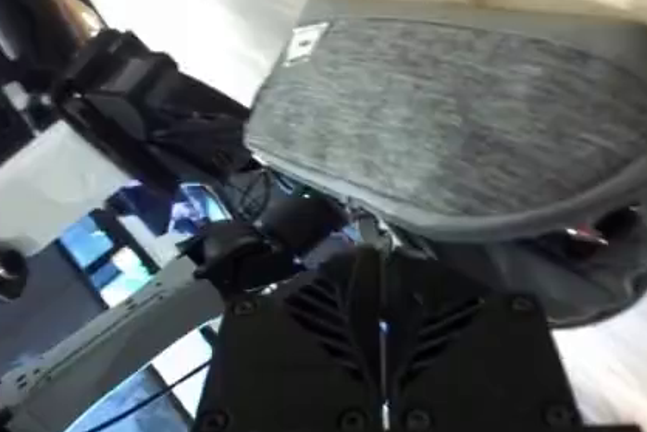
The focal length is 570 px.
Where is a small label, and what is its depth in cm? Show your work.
Position in the image: (305, 36)
Edges: (288, 65), (313, 25)
Size in the image = sqrt((313 - 288)**2 + (65 - 25)**2) = 47 px
True size ~ 2.4 cm
Depth = focal length * true size / size in the image = 570 * 2.4 / 47 = 29.1 cm
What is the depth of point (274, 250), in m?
0.561
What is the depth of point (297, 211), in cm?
57.9
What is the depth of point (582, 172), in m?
0.172
